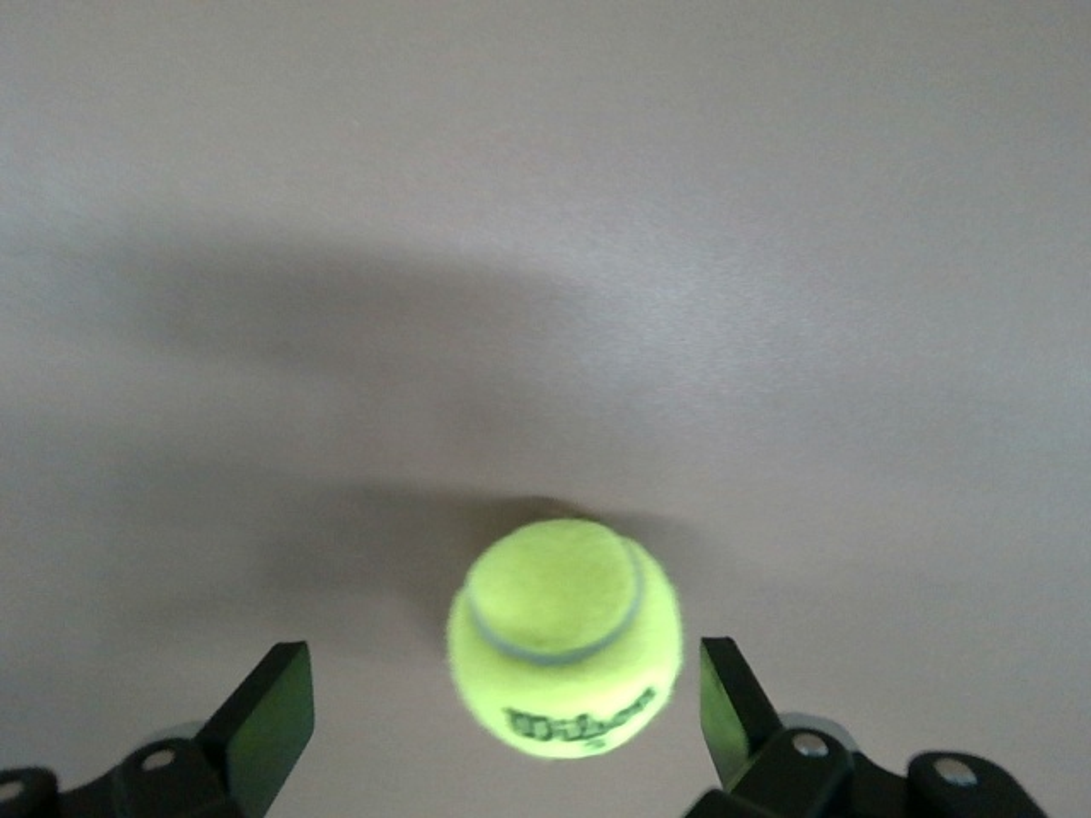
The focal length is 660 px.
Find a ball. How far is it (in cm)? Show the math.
Location: (566, 621)
Edge pixels: (564, 520), (564, 757)
Apparent size = 757 - 520 = 237 px
Physical size ≈ 6.3 cm
Depth = focal length * physical size / apparent size = 660 * 6.3 / 237 = 17.5 cm
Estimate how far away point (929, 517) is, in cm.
22.9
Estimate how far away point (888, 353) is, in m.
0.22
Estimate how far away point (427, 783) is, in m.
0.23
